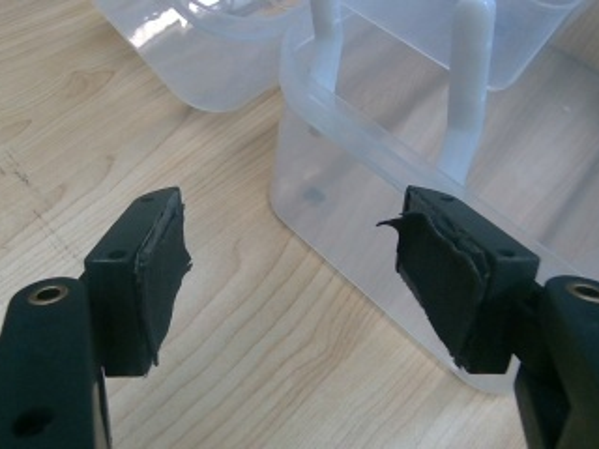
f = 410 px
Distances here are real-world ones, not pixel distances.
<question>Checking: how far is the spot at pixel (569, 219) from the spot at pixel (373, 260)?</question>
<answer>15.2 cm.</answer>
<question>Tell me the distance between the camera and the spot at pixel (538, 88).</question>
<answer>34.0 cm.</answer>
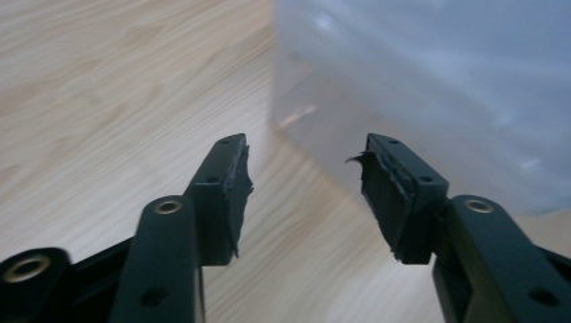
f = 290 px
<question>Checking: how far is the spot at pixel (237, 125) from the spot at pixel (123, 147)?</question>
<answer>8.8 cm.</answer>
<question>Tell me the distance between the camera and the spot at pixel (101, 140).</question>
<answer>22.3 cm.</answer>
